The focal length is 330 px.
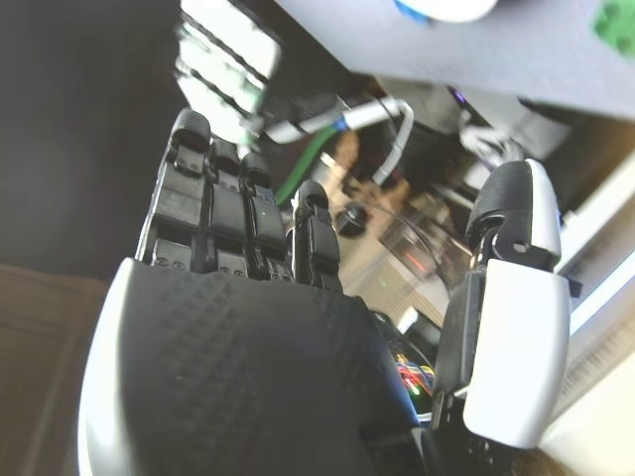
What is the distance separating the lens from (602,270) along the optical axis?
0.451 m

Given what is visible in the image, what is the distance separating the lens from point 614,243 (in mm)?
452

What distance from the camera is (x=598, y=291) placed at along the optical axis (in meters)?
0.447

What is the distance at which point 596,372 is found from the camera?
41.9cm

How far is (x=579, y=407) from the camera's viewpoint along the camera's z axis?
0.422 m

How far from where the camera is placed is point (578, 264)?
472 mm
